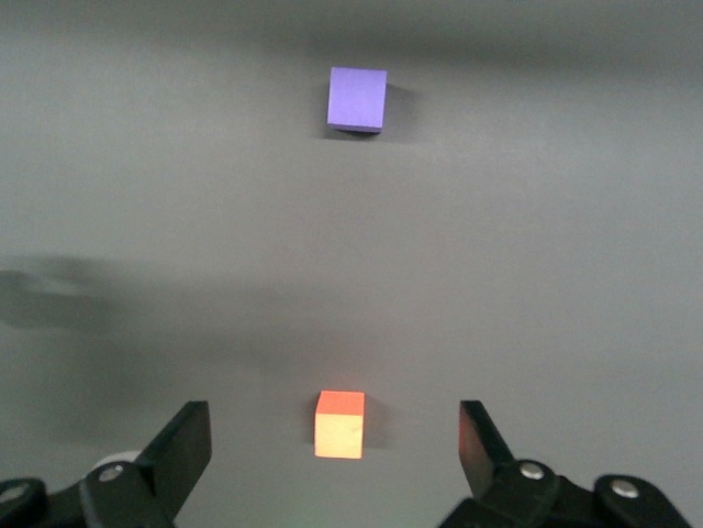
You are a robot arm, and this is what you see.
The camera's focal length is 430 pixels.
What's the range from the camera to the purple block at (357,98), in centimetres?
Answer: 46.8 centimetres or so.
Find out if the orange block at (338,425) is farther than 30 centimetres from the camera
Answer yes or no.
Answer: yes
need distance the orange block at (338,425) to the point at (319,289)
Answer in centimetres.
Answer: Around 17.5 centimetres.
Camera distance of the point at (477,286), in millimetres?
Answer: Roughly 560 millimetres.
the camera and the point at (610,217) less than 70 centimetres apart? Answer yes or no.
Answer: yes
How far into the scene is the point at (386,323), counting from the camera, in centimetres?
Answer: Looks like 57.5 centimetres.
